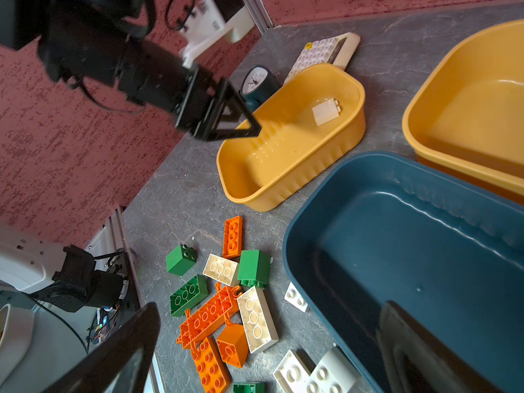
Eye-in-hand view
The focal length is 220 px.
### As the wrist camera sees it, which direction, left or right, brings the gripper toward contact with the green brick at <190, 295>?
left

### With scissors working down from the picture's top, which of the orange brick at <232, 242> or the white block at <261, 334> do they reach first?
the orange brick

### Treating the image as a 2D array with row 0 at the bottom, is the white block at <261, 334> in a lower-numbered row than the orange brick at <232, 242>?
yes

